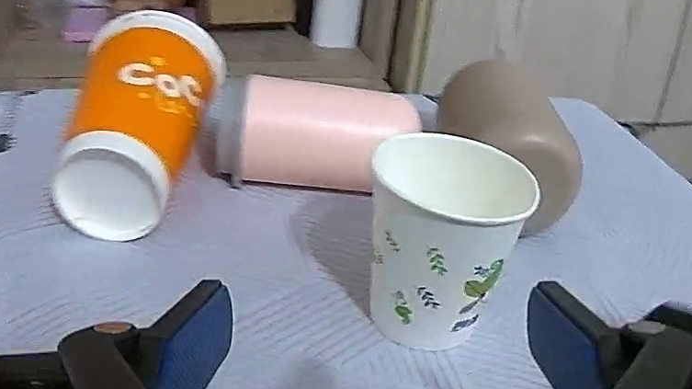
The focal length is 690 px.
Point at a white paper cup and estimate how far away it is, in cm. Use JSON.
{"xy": [422, 265], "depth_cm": 27.3}
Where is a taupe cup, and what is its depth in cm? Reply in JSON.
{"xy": [493, 103], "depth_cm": 39.1}
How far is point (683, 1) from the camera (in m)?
0.85
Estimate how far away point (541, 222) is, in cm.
38.0
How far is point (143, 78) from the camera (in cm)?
35.7
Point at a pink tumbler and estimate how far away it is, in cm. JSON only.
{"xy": [279, 132], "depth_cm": 37.9}
